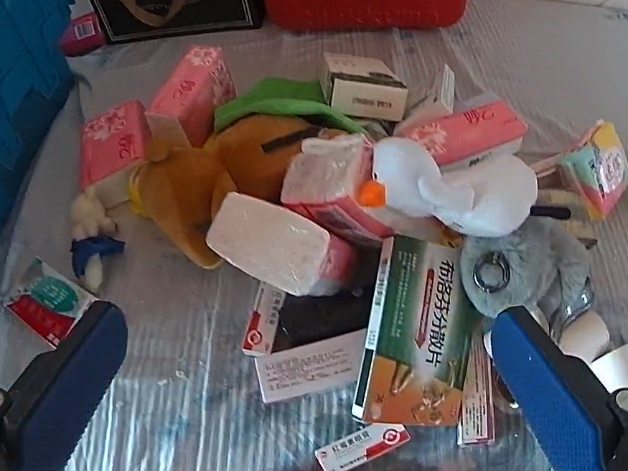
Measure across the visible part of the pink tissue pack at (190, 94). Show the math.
Physical span: about 6.4 cm
Edge pixels: (167, 79), (214, 109)
Span in the image = sqrt((214 - 167)^2 + (109 - 79)^2) = 56 px
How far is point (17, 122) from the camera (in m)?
0.455
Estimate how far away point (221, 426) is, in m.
0.333
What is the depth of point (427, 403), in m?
0.297
